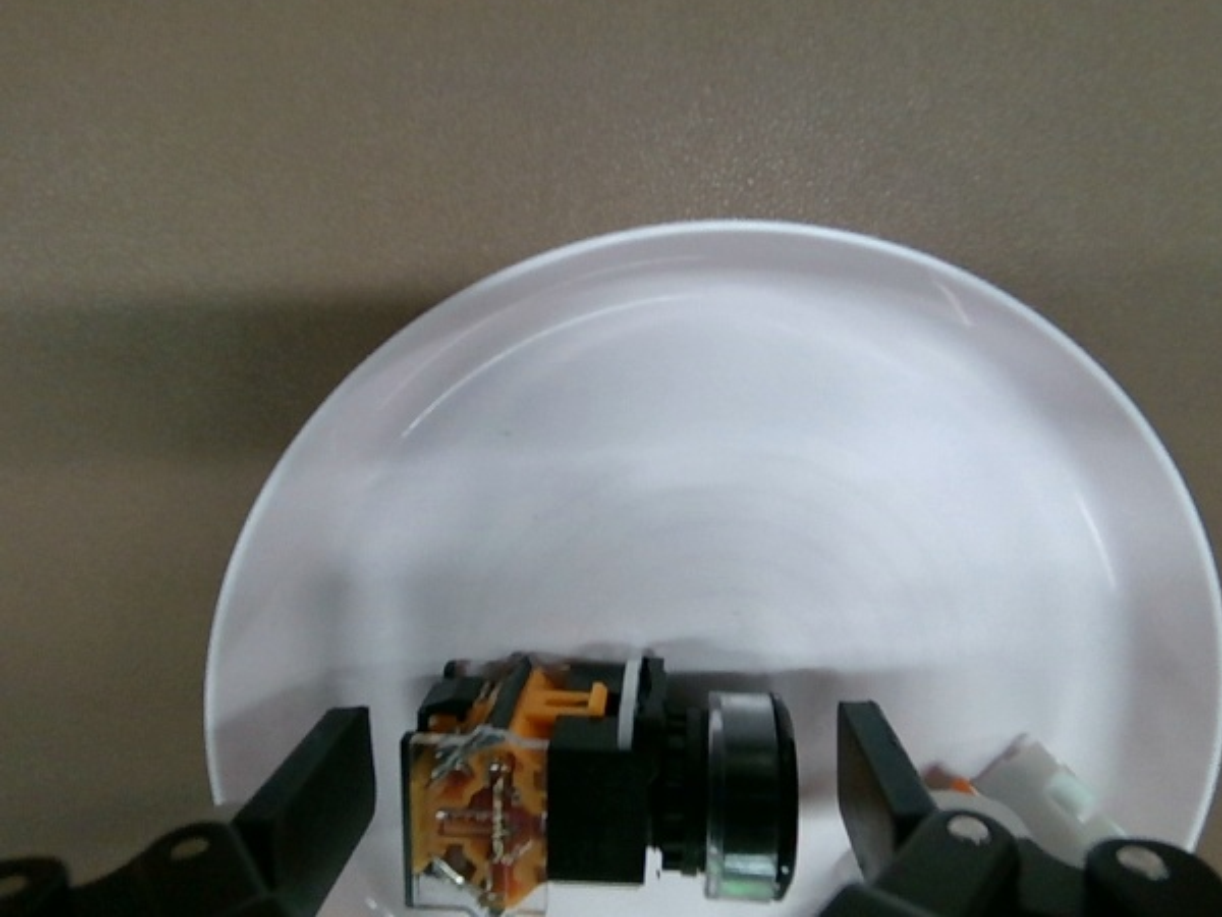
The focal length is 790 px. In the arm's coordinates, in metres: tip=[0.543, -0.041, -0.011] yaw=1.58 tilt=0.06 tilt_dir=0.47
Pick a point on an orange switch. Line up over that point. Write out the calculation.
Orange switch: at (591, 797)
Where the gripper would land: (604, 718)
Gap right in the image ≈ -0.001 m
Gap up in the image ≈ 0.004 m
Image right, in the arm's axes = (cos(yaw), sin(yaw)) = (cos(1.58), sin(1.58)) = (-0.009, 1.000)
Image up, in the arm's axes = (-sin(yaw), cos(yaw)) = (-1.000, -0.009)
Move = gap right × image right + gap up × image up = -0.001 × (-0.009, 1.000) + 0.004 × (-1.000, -0.009) = (-0.004, -0.001) m
Target = tip + move = (0.543, -0.041) + (-0.004, -0.001) = (0.539, -0.042) m
Length of the move = √((-0.004)² + (-0.001)²) = 0.004 m
Lined up to begin with (within 0.02 m)? 0.004 < 0.02, so yes
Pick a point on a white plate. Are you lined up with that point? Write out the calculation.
White plate: at (772, 488)
Where the gripper would land: (604, 718)
Gap right in the image ≈ 0.033 m
Gap up in the image ≈ 0.050 m
Image right, in the arm's axes = (cos(yaw), sin(yaw)) = (cos(1.58), sin(1.58)) = (-0.009, 1.000)
Image up, in the arm's axes = (-sin(yaw), cos(yaw)) = (-1.000, -0.009)
Move = gap right × image right + gap up × image up = 0.033 × (-0.009, 1.000) + 0.050 × (-1.000, -0.009) = (-0.050, 0.033) m
Target = tip + move = (0.543, -0.041) + (-0.050, 0.033) = (0.493, -0.008) m
Length of the move = √((-0.050)² + 0.033²) = 0.060 m
Lined up (within 0.02 m)? 0.060 ≥ 0.02, so no
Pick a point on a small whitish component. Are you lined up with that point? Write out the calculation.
Small whitish component: at (1021, 779)
Where the gripper would land: (604, 718)
Gap right in the image ≈ 0.084 m
Gap up in the image ≈ -0.011 m
Image right, in the arm's axes = (cos(yaw), sin(yaw)) = (cos(1.58), sin(1.58)) = (-0.009, 1.000)
Image up, in the arm's axes = (-sin(yaw), cos(yaw)) = (-1.000, -0.009)
Move = gap right × image right + gap up × image up = 0.084 × (-0.009, 1.000) + (-0.011) × (-1.000, -0.009) = (0.010, 0.084) m
Target = tip + move = (0.543, -0.041) + (0.010, 0.084) = (0.553, 0.043) m
Length of the move = √(0.010² + 0.084²) = 0.085 m
Lined up (within 0.02 m)? 0.085 ≥ 0.02, so no
